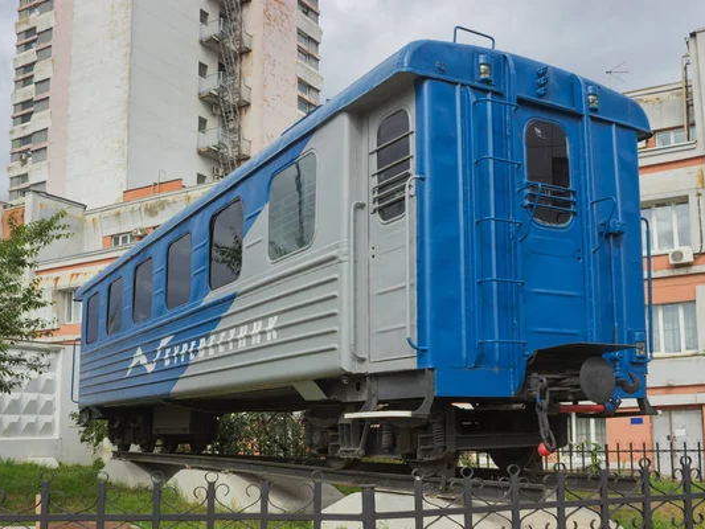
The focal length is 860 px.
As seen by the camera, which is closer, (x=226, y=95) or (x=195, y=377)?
(x=195, y=377)

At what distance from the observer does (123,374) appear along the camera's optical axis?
12650 mm

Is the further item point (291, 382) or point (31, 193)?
point (31, 193)

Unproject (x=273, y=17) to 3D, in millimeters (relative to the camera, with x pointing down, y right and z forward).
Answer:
(-13939, -4486, 48827)

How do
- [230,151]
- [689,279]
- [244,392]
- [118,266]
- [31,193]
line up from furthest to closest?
[230,151] → [31,193] → [689,279] → [118,266] → [244,392]

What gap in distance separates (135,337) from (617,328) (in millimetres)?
7144

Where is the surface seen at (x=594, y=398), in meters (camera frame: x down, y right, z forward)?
(0.98, 1.76, 6.30)

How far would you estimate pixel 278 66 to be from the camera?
48612mm

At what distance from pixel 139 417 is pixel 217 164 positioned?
112ft

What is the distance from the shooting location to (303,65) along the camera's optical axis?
5284cm

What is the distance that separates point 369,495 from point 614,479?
3085 mm

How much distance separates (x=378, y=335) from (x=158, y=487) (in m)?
2.65

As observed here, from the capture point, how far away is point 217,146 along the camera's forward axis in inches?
1814

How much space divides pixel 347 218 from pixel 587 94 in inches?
97.4

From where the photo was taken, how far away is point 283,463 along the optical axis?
9648 millimetres

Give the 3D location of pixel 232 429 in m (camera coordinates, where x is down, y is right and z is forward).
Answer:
(2.82, -2.06, 14.77)

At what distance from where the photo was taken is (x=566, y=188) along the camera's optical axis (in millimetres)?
7283

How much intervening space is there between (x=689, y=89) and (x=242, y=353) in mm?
18285

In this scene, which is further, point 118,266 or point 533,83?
point 118,266

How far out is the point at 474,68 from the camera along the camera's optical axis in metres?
6.96

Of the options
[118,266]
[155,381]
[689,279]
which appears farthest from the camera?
[689,279]

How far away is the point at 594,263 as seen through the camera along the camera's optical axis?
23.6ft

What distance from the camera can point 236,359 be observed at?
8480 millimetres
